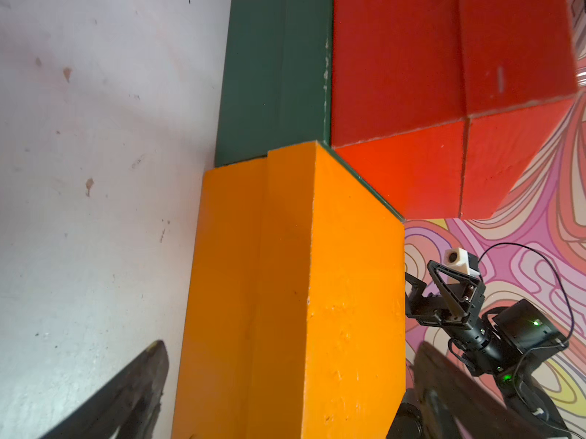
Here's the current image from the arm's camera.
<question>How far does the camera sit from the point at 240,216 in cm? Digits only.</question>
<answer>18.9</answer>
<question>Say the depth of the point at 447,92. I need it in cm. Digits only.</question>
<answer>13.5</answer>
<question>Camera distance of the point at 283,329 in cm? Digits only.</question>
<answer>15.0</answer>
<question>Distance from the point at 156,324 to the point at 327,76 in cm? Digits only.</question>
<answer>21.3</answer>
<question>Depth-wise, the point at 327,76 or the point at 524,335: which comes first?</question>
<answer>point at 327,76</answer>
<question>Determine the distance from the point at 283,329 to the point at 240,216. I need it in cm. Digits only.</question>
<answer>8.3</answer>
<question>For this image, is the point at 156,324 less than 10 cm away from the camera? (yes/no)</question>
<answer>no</answer>
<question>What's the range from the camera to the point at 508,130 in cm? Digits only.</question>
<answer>13.7</answer>
